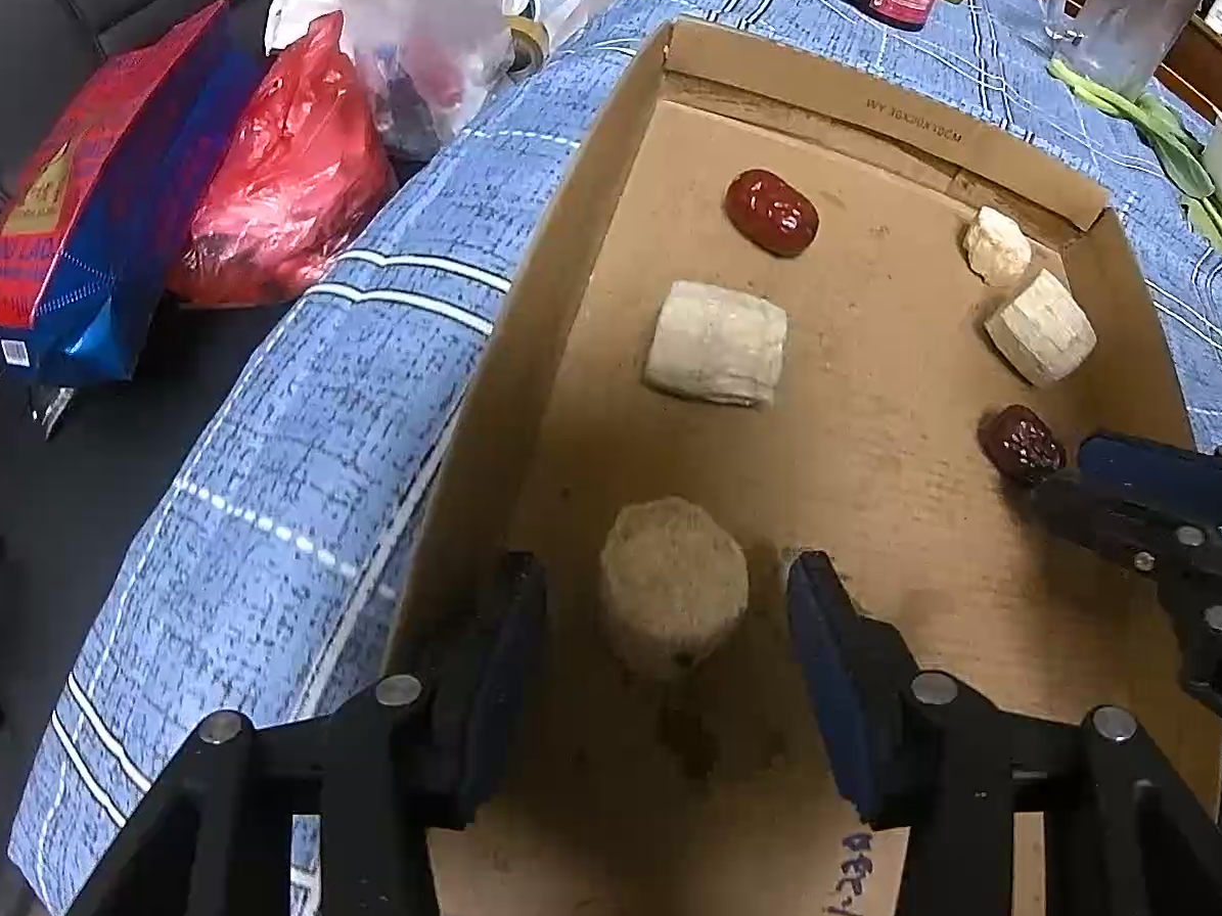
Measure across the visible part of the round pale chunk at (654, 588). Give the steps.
Physical span ≈ 2.8 cm
Opposite edges: (600, 588), (748, 588)
Span in pixels = 748 - 600 = 148 px
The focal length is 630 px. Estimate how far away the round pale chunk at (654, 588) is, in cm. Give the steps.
Depth = focal length * physical span / span in pixels = 630 * 2.8 / 148 = 11.9 cm
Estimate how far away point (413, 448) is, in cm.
13.8
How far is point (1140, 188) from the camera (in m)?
0.300
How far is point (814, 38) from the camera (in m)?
0.289
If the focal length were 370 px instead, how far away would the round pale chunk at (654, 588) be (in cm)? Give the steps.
Depth = focal length * physical span / span in pixels = 370 * 2.8 / 148 = 7.0 cm
